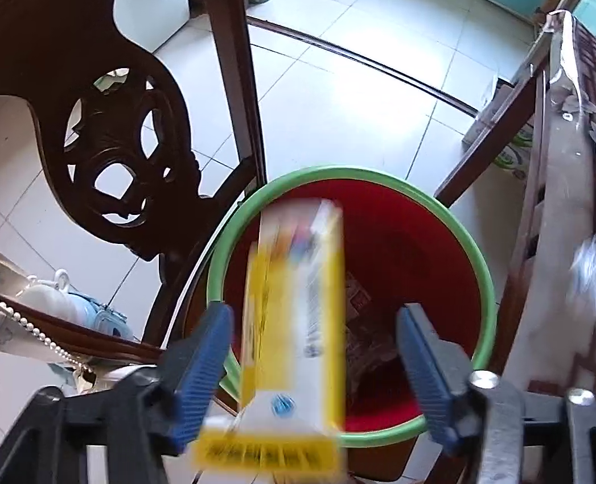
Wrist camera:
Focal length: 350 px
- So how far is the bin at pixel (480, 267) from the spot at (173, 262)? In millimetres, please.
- Best guess: 346 millimetres.
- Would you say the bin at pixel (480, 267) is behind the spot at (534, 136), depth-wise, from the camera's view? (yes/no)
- No
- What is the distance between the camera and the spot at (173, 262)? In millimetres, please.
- It's 421 millimetres away.
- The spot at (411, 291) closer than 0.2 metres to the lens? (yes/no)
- No
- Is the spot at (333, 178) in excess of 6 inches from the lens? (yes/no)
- Yes
